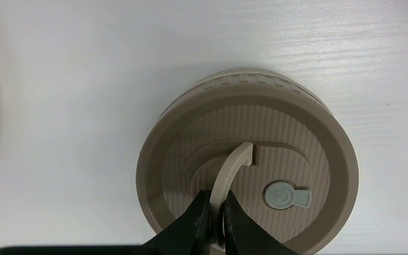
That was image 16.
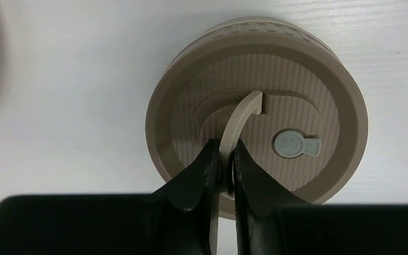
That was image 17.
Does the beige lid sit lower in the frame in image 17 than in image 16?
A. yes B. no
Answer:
B. no
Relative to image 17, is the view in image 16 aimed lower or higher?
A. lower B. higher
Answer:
B. higher
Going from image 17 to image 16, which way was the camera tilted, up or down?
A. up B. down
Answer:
A. up
